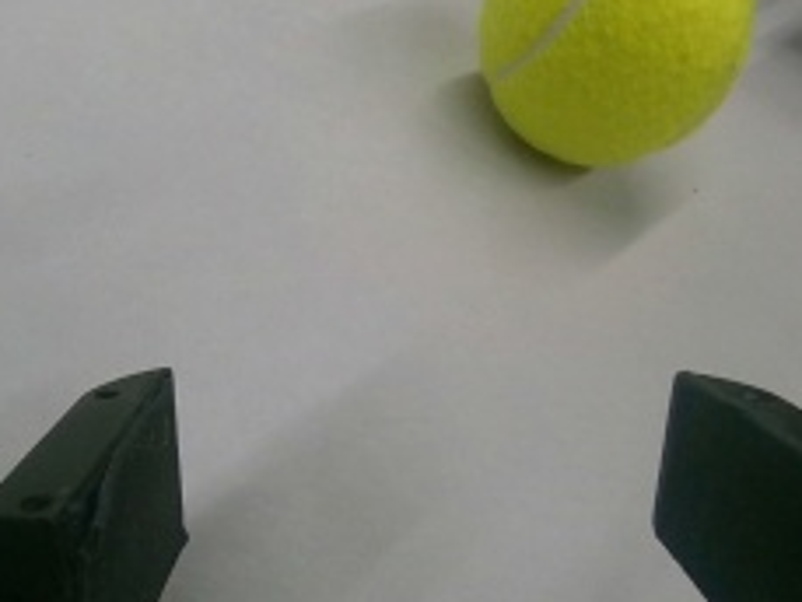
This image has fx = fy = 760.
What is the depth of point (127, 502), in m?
0.079
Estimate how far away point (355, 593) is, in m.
0.135
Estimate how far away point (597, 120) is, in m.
0.184
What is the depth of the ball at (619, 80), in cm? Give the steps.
Physical size ~ 6.0 cm
Endpoints: (485, 80), (737, 80)
Size in the image = 737 - 485 = 252 px
Depth = focal length * physical size / size in the image = 760 * 6.0 / 252 = 18.1 cm
